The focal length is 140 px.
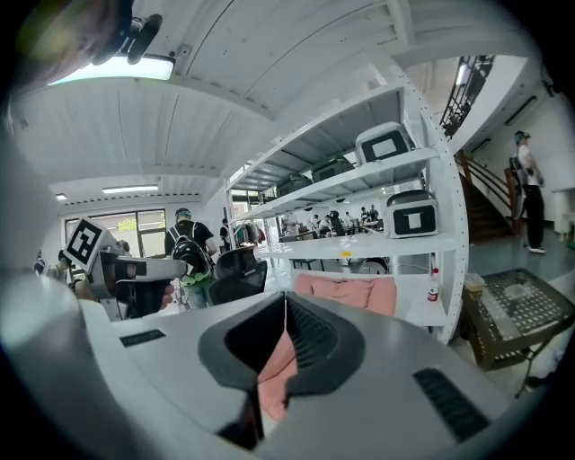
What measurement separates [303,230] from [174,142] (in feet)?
11.732

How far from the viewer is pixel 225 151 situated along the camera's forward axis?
91.58 inches

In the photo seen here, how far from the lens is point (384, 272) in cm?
118.8

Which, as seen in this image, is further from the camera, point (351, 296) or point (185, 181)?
point (185, 181)

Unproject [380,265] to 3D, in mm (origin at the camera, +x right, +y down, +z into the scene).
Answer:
(966, 398, 1227)

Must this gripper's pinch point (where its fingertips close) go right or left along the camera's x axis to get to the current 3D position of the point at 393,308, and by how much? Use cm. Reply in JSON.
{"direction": "right", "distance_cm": 48.3}

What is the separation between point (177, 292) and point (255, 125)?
257.3 centimetres

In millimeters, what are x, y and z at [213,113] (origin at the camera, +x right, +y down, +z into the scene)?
(-1014, -1551, 1385)

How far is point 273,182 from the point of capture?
181.1cm

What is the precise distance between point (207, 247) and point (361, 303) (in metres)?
1.398

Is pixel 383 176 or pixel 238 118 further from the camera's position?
pixel 238 118

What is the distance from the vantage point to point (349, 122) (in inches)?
30.03

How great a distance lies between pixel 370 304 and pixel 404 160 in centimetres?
73.1

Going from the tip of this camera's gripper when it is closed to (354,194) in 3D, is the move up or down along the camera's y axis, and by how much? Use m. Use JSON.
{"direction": "up", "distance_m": 0.364}

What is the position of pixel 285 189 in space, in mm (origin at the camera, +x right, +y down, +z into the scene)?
(-23, -349, 1209)

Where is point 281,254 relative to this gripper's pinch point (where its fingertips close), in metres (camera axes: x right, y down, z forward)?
(-0.042, 0.166, 0.965)

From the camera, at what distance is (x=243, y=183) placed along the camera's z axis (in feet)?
5.278

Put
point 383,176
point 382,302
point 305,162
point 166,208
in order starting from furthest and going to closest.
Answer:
1. point 166,208
2. point 305,162
3. point 383,176
4. point 382,302

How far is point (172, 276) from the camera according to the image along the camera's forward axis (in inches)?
6.32

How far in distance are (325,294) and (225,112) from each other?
2.366 m

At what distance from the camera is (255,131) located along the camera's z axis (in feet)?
6.264

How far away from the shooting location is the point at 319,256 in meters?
0.843

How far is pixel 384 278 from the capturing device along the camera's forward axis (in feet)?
1.959

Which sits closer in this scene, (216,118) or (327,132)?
(327,132)

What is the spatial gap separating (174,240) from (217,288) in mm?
853

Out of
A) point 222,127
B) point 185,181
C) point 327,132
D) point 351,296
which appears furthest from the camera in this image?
point 185,181

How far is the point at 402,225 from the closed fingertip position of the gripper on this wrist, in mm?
836
